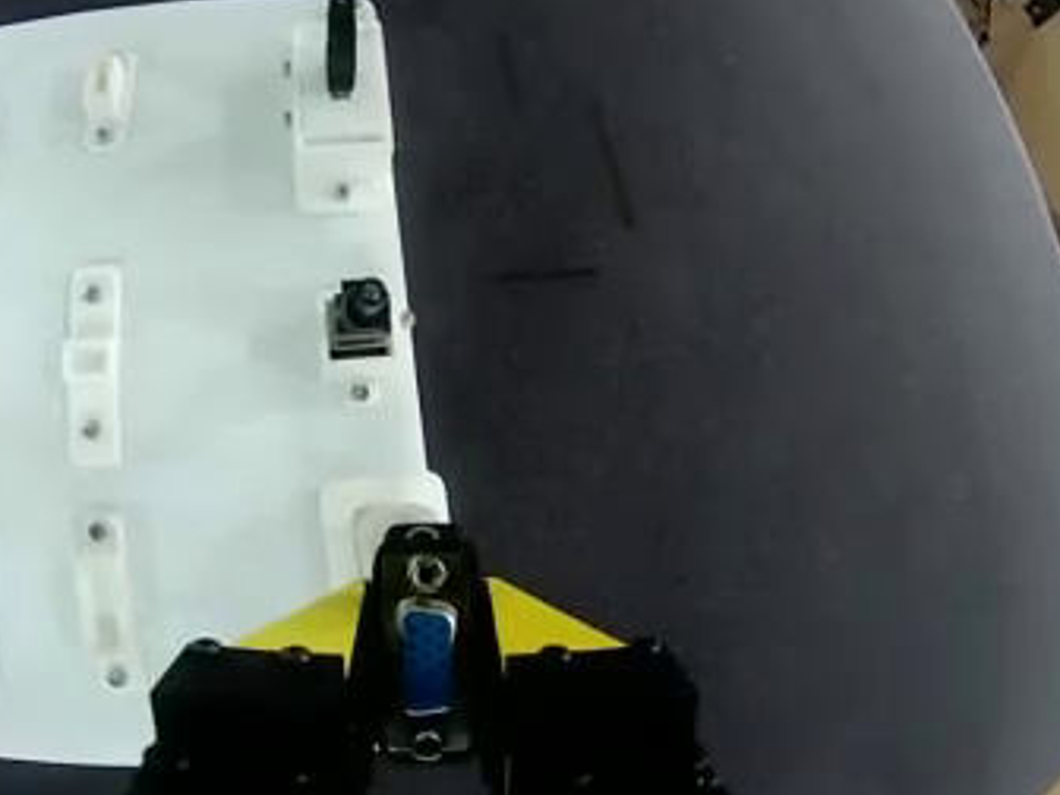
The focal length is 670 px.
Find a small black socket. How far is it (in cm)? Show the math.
Position in the image: (361, 317)
Edge pixels: (361, 279), (361, 358)
Span in the image = 358 − 279 = 79 px
Actual span ≈ 2.1 cm
Depth = focal length × actual span / span in the image = 670 × 2.1 / 79 = 17.8 cm
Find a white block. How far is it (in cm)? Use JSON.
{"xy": [342, 175], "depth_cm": 19.5}
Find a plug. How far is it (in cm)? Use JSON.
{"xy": [421, 648], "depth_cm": 9.7}
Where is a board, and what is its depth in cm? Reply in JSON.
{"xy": [212, 212], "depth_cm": 19.2}
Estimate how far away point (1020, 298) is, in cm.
28.8
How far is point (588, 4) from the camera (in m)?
0.258
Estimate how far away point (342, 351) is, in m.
0.174
